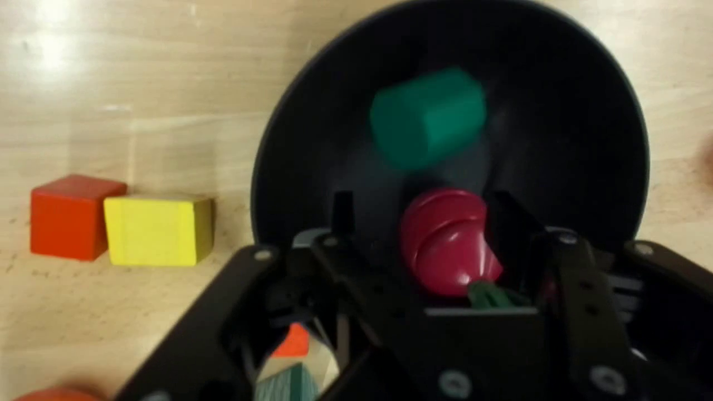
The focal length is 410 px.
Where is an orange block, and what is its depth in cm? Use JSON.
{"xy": [68, 229], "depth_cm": 18.6}
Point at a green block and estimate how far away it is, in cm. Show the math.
Position in the image: (426, 116)
Endpoints: (374, 138), (485, 101)
Size in the image = √((485 - 374)² + (138 - 101)²) = 117 px
Actual size ≈ 5.5 cm
Depth = focal length × actual size / size in the image = 410 × 5.5 / 117 = 19.3 cm
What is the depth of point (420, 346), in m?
0.073
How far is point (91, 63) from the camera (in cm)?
19.9
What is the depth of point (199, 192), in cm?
22.3
